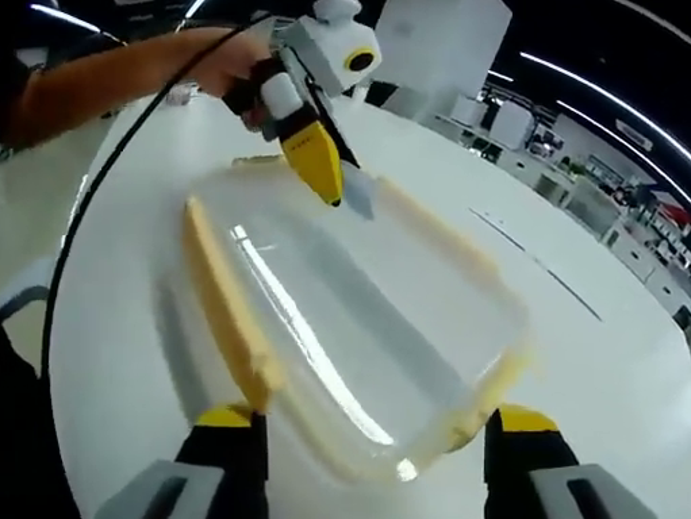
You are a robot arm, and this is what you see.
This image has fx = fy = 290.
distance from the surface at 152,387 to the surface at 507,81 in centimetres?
approx. 665.8 cm
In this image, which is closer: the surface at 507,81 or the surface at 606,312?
the surface at 606,312
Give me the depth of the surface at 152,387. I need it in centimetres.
approx. 12.7 cm
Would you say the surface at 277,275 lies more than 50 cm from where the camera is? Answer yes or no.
no
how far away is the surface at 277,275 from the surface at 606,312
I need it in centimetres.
approx. 50.7 cm
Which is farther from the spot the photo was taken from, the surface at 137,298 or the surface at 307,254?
the surface at 307,254
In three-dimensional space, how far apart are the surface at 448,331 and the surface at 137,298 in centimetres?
approx. 24.8 cm
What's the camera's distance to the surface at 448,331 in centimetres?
approx. 21.8 cm
